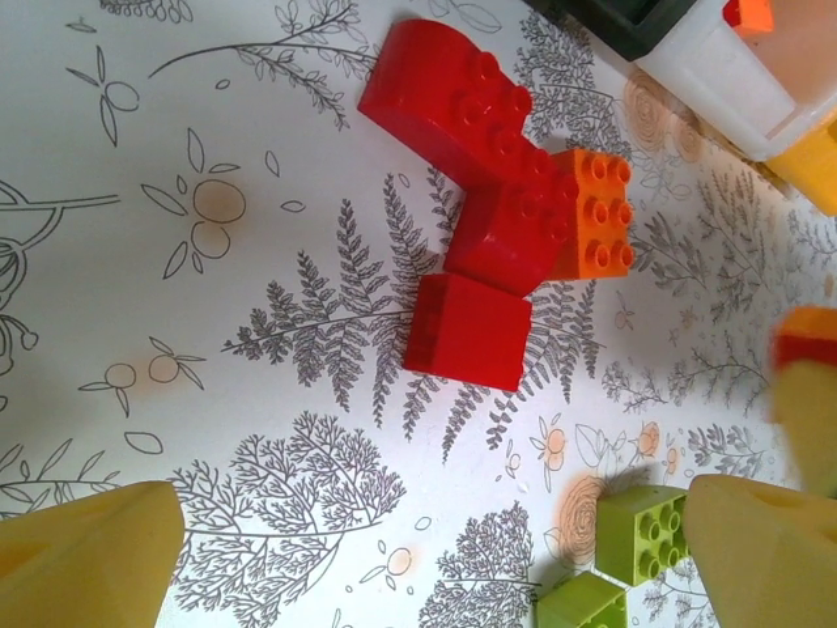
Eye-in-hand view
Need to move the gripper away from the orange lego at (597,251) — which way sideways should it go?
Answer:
Left.
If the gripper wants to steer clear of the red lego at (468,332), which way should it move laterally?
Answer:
Left.
